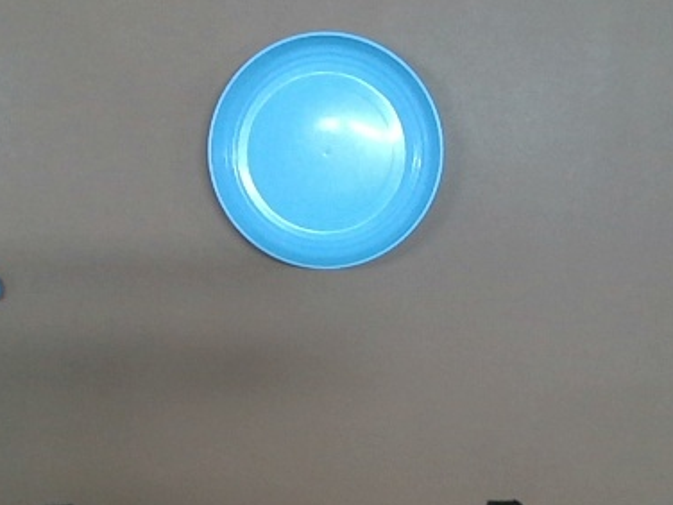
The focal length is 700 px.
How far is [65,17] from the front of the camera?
23.47 inches

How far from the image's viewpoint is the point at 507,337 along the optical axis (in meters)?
0.621

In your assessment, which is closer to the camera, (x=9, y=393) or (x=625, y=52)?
(x=625, y=52)

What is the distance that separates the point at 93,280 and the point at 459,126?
352mm

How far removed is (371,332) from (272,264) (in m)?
0.107

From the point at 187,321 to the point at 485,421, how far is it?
0.286m

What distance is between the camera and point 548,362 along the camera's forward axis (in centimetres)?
62.3

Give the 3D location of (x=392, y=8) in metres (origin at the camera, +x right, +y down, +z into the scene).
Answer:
(0.048, -0.208, 0.592)

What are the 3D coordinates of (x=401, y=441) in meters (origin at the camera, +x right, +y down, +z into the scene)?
(0.060, 0.173, 0.633)

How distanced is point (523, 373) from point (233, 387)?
10.34 inches

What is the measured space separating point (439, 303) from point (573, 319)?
0.121 meters

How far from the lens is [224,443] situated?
636 millimetres

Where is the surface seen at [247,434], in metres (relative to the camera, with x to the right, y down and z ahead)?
(-0.082, 0.167, 0.635)

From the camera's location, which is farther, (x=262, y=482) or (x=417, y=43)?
(x=262, y=482)

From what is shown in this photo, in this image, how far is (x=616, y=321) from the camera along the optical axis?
0.618m

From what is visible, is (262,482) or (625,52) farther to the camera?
(262,482)

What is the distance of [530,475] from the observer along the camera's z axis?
0.634 metres

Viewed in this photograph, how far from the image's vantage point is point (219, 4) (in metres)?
0.594

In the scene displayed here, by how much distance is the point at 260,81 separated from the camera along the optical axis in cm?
59.0

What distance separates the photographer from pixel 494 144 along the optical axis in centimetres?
60.3

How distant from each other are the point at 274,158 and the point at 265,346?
0.552ft
